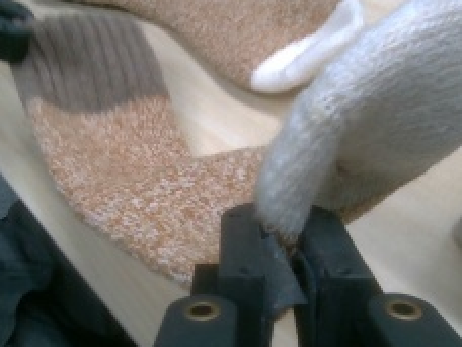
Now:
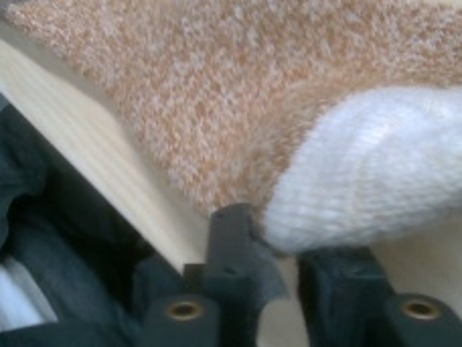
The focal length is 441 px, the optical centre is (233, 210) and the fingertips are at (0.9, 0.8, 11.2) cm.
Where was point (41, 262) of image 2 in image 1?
out of view
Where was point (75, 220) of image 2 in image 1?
[74, 314]
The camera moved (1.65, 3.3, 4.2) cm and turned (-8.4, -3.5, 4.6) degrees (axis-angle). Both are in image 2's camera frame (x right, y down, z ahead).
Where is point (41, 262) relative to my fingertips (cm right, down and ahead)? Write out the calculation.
In image 1: out of view, so can't triangulate
Estimated depth ≈ 30.0 cm
Right of the camera = (x - centre x) × depth / focal length = (41 - 233) × 30.0 / 441 = -13.1 cm
Down from the camera = (y - centre y) × depth / focal length = (262 - 210) × 30.0 / 441 = 3.5 cm
Offset = (right, down, depth) - fingertips = (-13.1, 3.5, 30.0) - (0.9, 0.8, 11.2) = (-14.0, 2.7, 18.8) cm
Is that point where the fingertips would close? no
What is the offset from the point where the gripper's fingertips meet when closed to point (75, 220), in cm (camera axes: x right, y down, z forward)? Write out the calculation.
In image 1: (74, 314)
Lens distortion: small
With the camera's turn undone = (74, 314) rotated by (8.4, 3.5, -4.6) degrees = (113, 257)
Parallax in x = 113 - 75 = 38 px
Pixels from centre = 113 - 233 = -120 px
Depth = (focal length × move right - pixels from centre × move ahead) / parallax = (441 × 1.65 - (-120) × 4.2) / 38 = (727.65 - (-504)) / 38 = 1231.65 / 38 = 32.4 cm
Right of the camera = (x - centre x) × depth / focal length = (75 - 233) × 32.4 / 441 = -11.6 cm
Down from the camera = (y - centre y) × depth / focal length = (220 - 210) × 32.4 / 441 = 0.7 cm
Offset = (right, down, depth) - fingertips = (-11.6, 0.7, 32.4) - (0.9, 0.8, 11.2) = (-12.5, -0.1, 21.2) cm
Is that point where the fingertips would close? no
